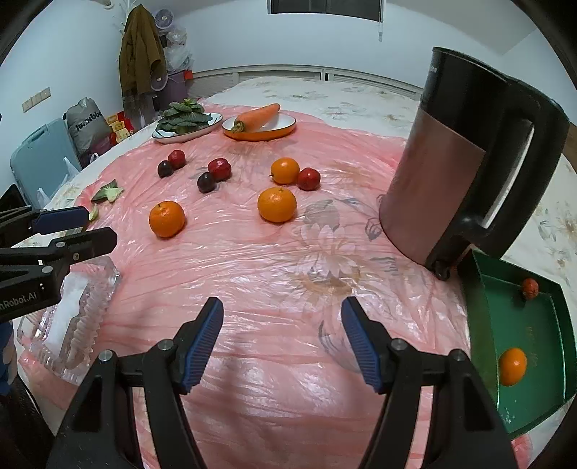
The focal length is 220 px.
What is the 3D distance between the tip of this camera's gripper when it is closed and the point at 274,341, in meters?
0.04

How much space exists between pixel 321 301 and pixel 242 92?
0.95 meters

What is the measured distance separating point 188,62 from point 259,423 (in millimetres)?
2435

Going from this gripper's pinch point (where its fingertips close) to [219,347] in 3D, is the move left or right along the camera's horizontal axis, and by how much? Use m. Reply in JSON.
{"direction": "left", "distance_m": 0.047}

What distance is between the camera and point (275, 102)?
64.0 cm

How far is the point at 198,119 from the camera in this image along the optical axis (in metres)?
0.43

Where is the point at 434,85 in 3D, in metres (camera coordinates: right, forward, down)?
(0.142, 0.132, -0.147)

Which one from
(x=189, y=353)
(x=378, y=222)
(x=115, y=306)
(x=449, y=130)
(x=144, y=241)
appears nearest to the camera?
(x=189, y=353)

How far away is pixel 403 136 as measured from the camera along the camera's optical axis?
468 millimetres

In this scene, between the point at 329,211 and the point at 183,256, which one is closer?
the point at 183,256

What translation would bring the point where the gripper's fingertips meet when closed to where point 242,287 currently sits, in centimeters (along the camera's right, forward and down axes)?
(-3.6, 5.8, 0.3)

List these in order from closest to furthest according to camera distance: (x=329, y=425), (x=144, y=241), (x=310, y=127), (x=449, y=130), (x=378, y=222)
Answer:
(x=329, y=425) < (x=449, y=130) < (x=144, y=241) < (x=378, y=222) < (x=310, y=127)

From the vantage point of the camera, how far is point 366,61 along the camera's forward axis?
1227 mm

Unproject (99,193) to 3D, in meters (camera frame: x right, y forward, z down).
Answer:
(-0.323, 0.286, -0.085)

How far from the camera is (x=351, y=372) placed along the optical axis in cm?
13.4

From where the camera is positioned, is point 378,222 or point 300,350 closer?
point 300,350

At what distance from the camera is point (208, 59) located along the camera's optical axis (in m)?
1.47

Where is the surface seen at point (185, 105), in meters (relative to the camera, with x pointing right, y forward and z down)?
(-0.219, 0.399, -0.308)

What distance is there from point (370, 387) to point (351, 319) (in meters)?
0.08

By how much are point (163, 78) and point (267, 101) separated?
1.53 metres

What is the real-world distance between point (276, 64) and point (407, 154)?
1.89 meters

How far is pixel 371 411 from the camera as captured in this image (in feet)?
0.36

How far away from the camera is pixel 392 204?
245mm

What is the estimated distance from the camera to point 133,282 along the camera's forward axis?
18.9 cm

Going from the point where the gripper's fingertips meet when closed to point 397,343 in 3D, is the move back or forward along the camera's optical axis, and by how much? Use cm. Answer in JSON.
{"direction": "back", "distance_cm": 5.9}

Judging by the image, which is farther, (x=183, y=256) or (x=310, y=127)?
(x=310, y=127)

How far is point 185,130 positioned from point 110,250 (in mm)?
423
